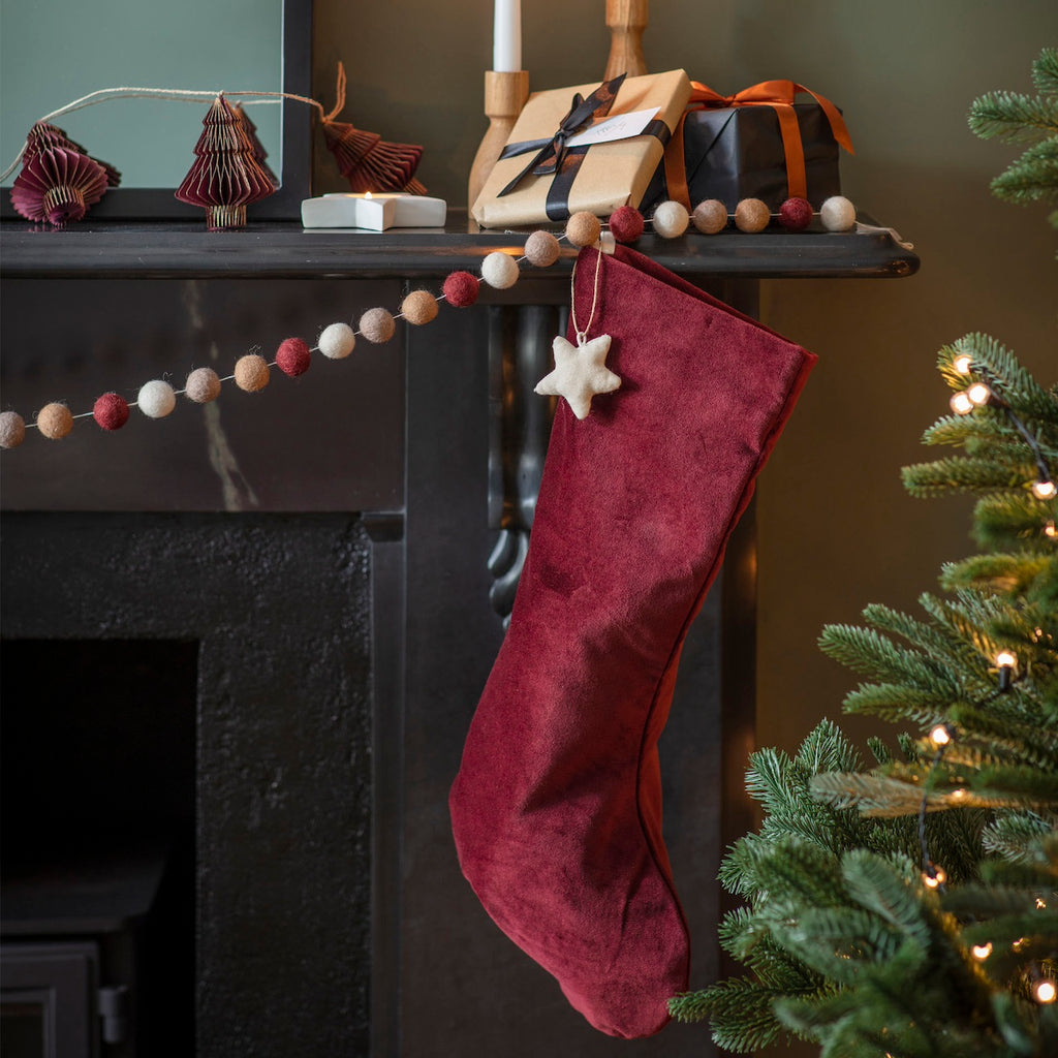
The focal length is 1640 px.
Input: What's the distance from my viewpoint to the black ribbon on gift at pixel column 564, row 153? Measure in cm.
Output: 116.1 centimeters.
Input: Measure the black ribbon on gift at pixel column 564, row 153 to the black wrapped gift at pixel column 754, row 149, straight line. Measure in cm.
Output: Straight line: 13.4 centimeters.
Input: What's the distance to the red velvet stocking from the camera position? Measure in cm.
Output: Roughly 111.0 centimeters from the viewpoint.
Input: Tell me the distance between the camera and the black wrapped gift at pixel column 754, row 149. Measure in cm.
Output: Close to 114.7 centimeters.
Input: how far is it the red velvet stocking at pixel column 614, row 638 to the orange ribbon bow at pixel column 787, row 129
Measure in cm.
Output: Approximately 37.8 centimeters.
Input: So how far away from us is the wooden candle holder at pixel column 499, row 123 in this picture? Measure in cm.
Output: 124.4 centimeters or so.
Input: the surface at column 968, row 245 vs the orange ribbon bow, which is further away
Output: Looks like the surface at column 968, row 245.
